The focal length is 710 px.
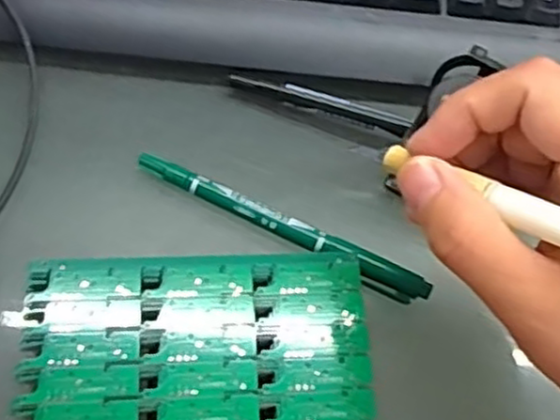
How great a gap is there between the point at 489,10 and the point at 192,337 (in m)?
0.218

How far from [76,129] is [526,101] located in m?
0.207

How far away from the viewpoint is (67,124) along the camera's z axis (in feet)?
1.076

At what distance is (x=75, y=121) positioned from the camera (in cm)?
32.9

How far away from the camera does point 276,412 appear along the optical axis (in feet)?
0.837

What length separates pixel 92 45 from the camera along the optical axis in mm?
342

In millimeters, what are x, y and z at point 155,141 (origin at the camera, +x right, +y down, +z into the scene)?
(-58, -31, 330)

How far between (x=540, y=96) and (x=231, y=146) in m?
0.167

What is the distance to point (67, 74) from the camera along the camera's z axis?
339 millimetres

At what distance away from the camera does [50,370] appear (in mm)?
255

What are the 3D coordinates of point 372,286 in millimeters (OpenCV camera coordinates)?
(39, 32, 297)

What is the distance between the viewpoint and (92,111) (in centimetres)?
33.3

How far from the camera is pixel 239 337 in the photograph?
0.267 meters

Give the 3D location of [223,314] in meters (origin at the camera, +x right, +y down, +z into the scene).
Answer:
(-0.022, 0.040, 0.271)

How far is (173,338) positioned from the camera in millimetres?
265

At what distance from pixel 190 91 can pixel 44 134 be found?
0.234ft
